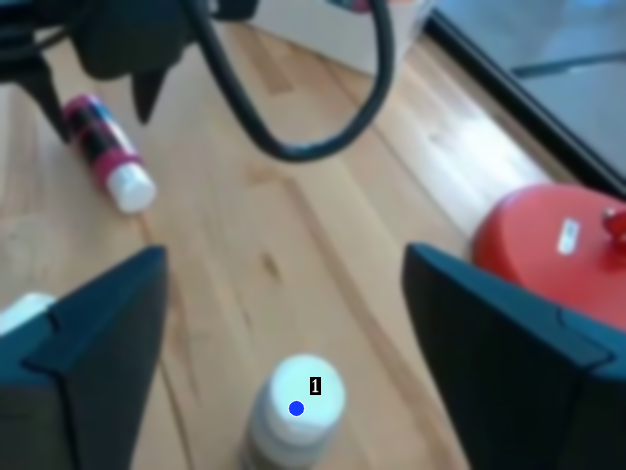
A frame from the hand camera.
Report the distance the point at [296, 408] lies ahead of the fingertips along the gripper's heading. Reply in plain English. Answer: Still 4.1cm.
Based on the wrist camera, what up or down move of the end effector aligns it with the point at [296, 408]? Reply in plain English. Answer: Around 7.9cm down, I think.
